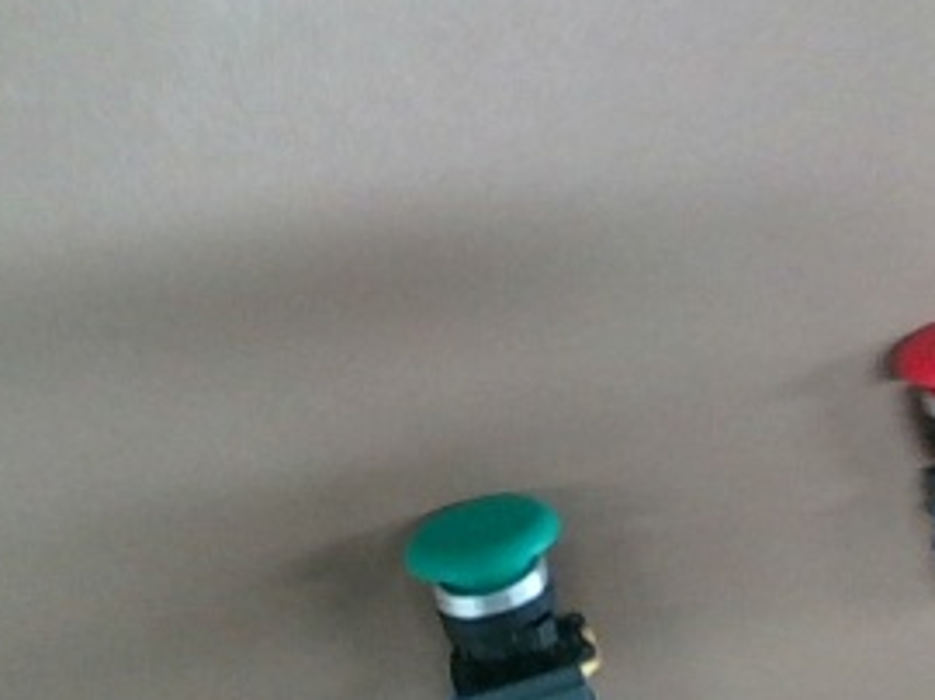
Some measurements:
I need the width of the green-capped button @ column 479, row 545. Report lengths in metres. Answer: 0.038 m
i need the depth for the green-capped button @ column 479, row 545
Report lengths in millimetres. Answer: 328 mm
